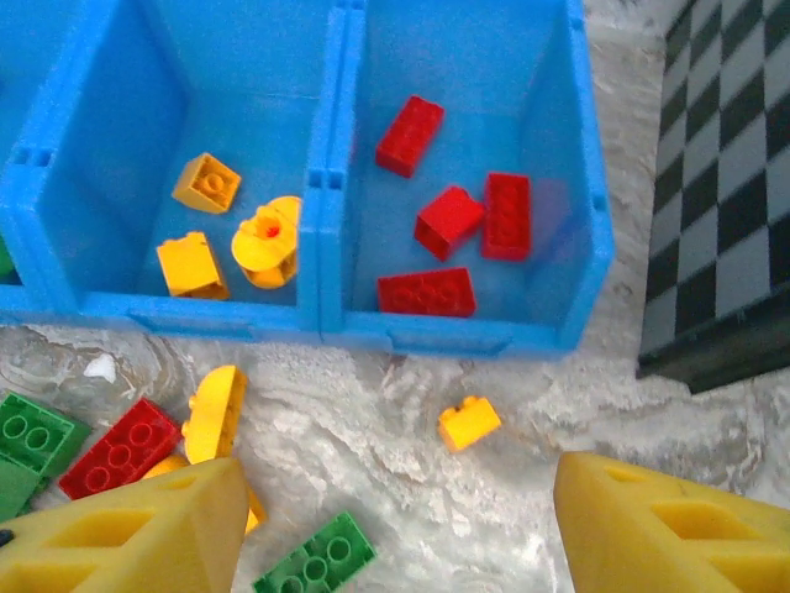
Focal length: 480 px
If you traced a finger across the picture starting from its left side, would it hit the green brick located at [40, 439] after the small orange-yellow brick located at [464, 425]?
[A] no [B] yes
Answer: A
If I tell you to grab whichever is farther right in the image, which do you take, the small orange-yellow brick located at [464, 425] or the green brick located at [40, 439]?
[A] the green brick [B] the small orange-yellow brick
Answer: B
